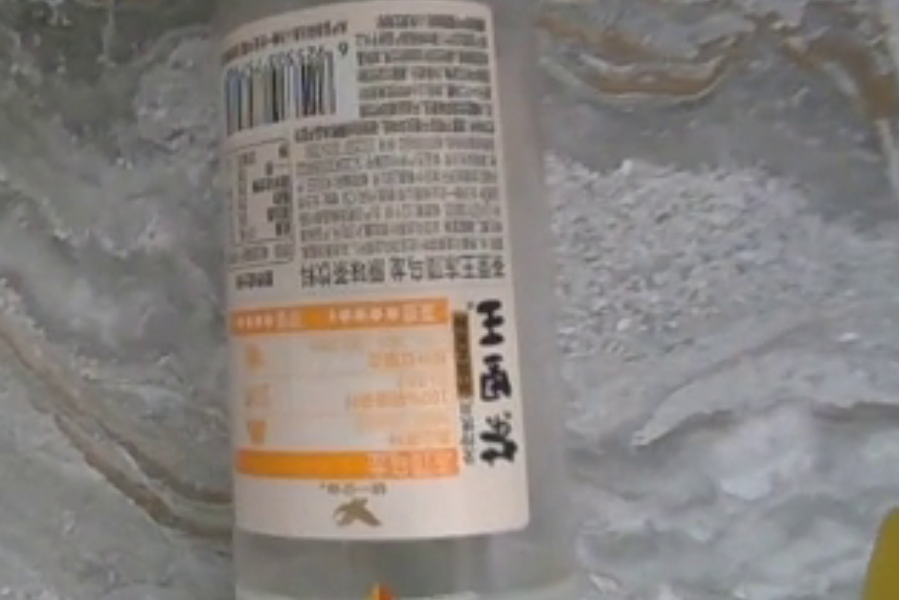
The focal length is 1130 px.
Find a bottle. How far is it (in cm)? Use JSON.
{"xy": [403, 541], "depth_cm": 17.1}
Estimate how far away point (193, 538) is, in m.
0.22
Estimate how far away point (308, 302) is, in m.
0.18
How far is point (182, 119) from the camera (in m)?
0.23
